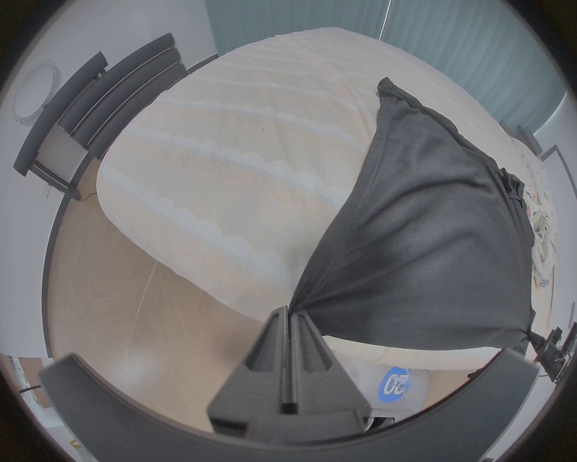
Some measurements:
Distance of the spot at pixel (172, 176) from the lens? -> 136 millimetres.
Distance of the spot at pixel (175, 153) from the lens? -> 145 millimetres.
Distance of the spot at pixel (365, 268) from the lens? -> 111 millimetres.
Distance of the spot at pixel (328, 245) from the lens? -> 114 millimetres.
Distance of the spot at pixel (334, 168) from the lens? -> 137 millimetres.
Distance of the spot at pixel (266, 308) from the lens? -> 116 millimetres.
